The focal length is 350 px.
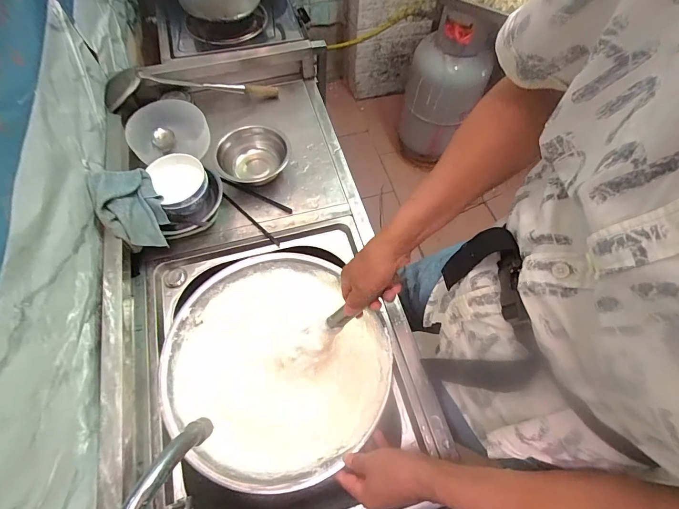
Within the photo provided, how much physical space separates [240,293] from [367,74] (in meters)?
1.602

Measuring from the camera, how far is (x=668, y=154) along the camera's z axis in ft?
0.646

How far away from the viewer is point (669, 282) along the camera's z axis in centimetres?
19.4

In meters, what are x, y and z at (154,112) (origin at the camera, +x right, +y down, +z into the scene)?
(-0.390, -0.300, 0.736)

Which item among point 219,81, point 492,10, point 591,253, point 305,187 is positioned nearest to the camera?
point 591,253

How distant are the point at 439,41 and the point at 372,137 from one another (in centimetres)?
59.0

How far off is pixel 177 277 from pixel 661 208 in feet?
2.178

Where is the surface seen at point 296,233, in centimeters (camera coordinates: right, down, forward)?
(-8.4, -4.2, 68.7)

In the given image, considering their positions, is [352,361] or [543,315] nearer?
[543,315]

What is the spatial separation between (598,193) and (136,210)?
641 millimetres

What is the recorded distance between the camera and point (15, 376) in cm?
35.9

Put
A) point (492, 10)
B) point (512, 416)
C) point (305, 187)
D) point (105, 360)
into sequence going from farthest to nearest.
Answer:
1. point (492, 10)
2. point (305, 187)
3. point (105, 360)
4. point (512, 416)

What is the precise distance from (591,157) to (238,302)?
560 millimetres

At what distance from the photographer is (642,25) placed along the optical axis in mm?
205

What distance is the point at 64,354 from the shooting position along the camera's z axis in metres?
0.433

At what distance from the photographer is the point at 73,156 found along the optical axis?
0.559m

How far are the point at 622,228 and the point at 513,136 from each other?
200 mm

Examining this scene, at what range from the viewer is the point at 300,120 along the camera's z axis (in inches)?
32.42

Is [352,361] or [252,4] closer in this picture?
[352,361]

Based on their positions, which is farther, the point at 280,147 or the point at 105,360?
the point at 280,147

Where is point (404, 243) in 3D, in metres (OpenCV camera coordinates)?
(0.079, -0.013, 0.429)

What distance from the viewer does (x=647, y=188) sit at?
211 millimetres

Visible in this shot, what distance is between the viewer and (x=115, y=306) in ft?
1.855
